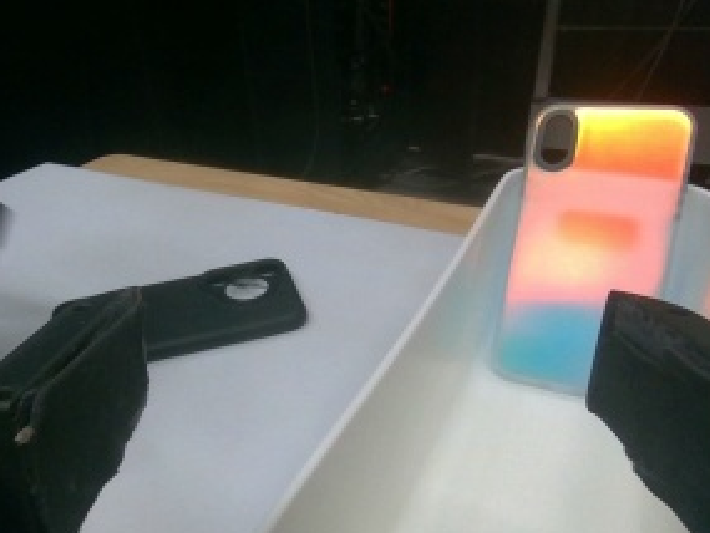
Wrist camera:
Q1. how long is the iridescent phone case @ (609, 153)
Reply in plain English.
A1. It comes to about 14.4 cm.

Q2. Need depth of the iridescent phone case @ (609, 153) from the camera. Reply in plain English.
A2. It's about 26.7 cm away.

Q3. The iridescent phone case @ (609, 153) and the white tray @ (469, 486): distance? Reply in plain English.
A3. Estimated: 17.6 cm.

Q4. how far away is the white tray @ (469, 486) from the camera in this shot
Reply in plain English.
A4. Estimated at 23.9 cm.

